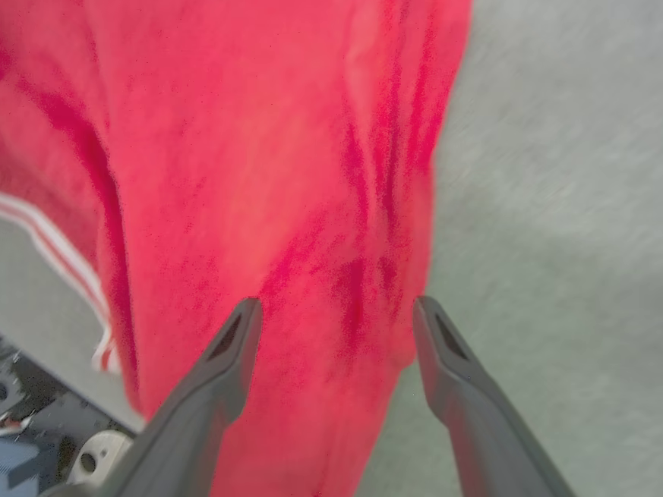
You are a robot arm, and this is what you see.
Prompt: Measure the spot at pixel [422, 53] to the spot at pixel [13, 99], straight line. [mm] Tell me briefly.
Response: Best guess: 183mm.

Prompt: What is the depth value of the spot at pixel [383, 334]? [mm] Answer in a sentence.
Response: That's 152mm.

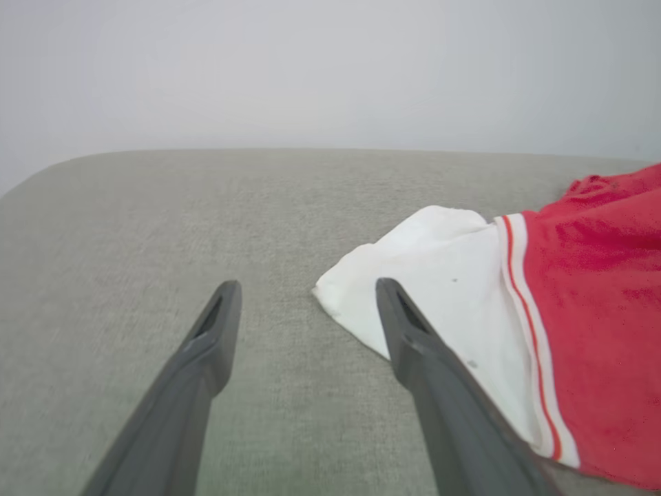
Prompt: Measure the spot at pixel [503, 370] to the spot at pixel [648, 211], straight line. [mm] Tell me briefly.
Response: Best guess: 148mm.

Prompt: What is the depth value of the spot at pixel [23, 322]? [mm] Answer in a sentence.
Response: That's 192mm.

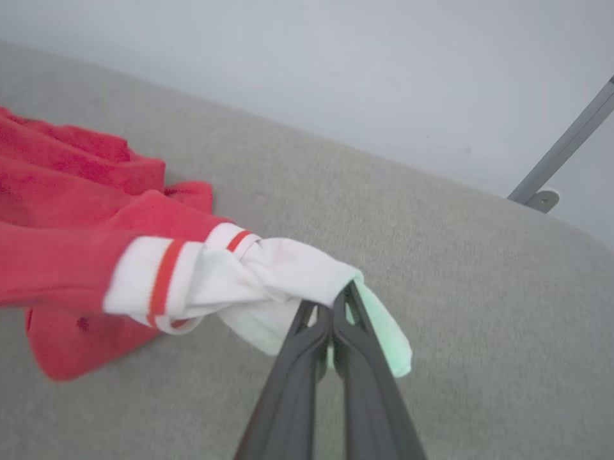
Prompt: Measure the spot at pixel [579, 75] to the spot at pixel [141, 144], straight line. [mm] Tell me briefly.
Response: Best guess: 505mm.

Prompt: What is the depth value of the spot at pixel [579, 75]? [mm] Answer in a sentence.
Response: That's 363mm.

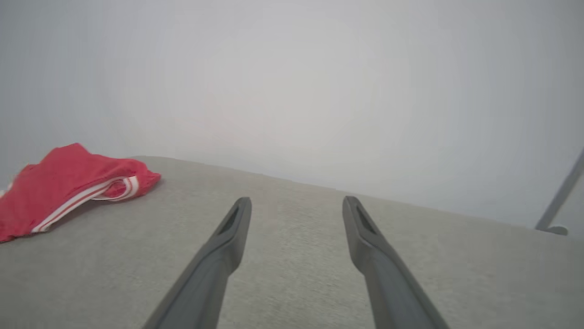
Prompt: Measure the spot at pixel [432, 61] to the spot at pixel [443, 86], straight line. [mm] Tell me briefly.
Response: Best guess: 51mm.

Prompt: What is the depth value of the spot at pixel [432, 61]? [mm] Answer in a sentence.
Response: That's 400mm.

